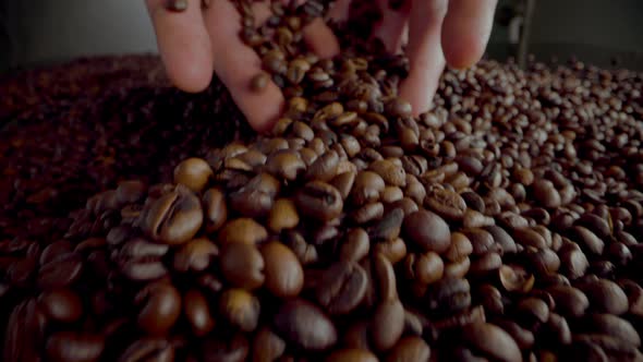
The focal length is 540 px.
Prompt: Work out how far the dark roasted coffee bean at (x=305, y=325) is from the point at (x=607, y=290).
[A] 23 millimetres
[B] 14 millimetres
[C] 38 millimetres
[D] 62 millimetres
Response: [D]

Prompt: What's the range from the camera to the dark roasted coffee bean at (x=305, y=325)?
[A] 41 millimetres
[B] 133 millimetres
[C] 61 millimetres
[D] 90 millimetres
Response: [D]

Prompt: Let me know the depth of the point at (x=105, y=280).
[A] 102 millimetres
[B] 59 millimetres
[C] 176 millimetres
[D] 34 millimetres
Response: [A]

Prompt: Work out how far the point at (x=4, y=290) is from the camera's viewpoint.
[A] 104 millimetres
[B] 48 millimetres
Response: [A]

